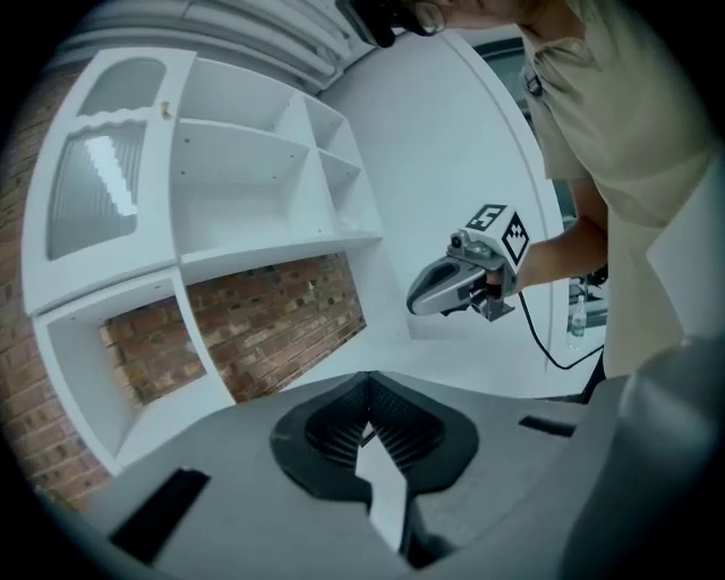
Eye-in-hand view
What's the distance from my viewpoint to the surface at (500,283)? Tell me briefly. Approximately 7.3 inches.
Depth reading at the red brick wall seen at (266,329)? Answer in a sentence. The depth is 23.4 inches.
